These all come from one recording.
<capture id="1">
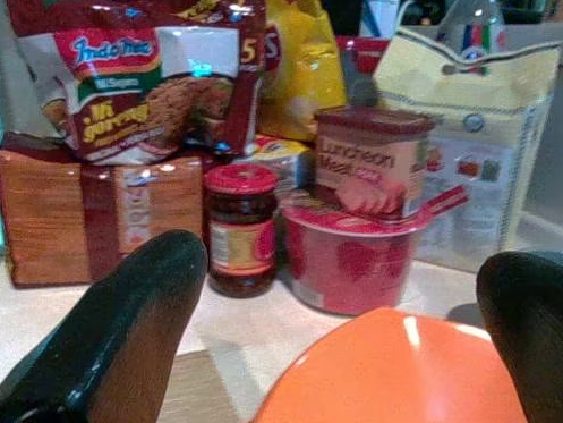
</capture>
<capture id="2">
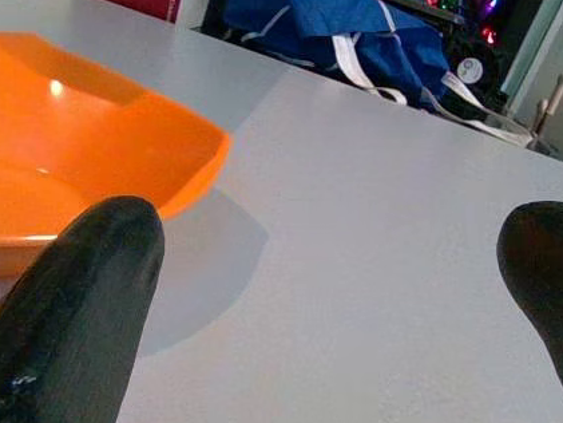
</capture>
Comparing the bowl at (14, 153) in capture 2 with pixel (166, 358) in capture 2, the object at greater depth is the bowl at (14, 153) in capture 2.
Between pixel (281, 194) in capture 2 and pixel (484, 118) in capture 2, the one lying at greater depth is pixel (484, 118) in capture 2.
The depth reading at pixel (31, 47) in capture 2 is 30.4 cm.
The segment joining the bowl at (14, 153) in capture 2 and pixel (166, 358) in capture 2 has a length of 15.5 cm.
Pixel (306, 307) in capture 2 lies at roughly 25.7 cm from the camera.
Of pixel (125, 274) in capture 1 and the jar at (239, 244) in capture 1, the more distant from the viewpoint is the jar at (239, 244) in capture 1.
